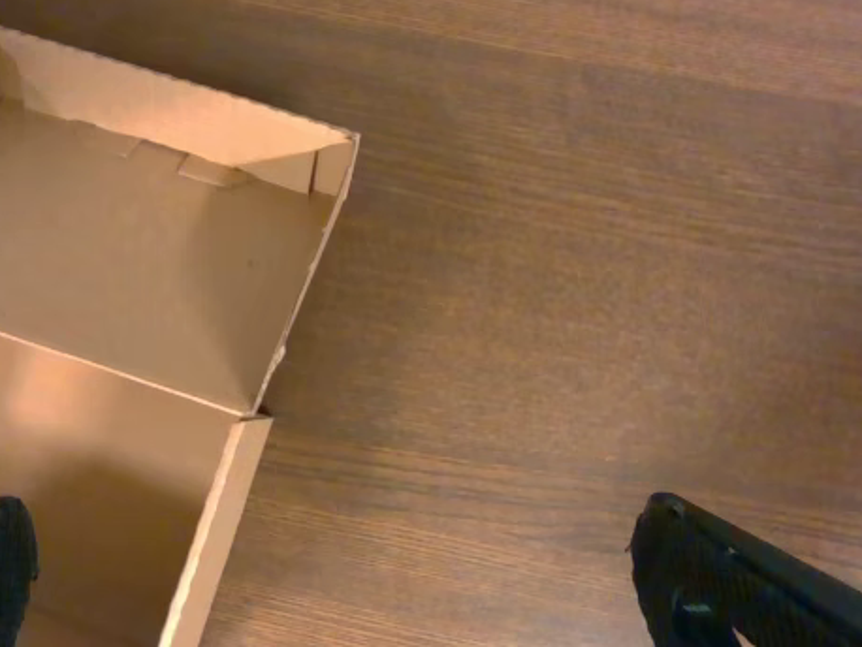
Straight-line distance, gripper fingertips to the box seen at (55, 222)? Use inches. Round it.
10 inches
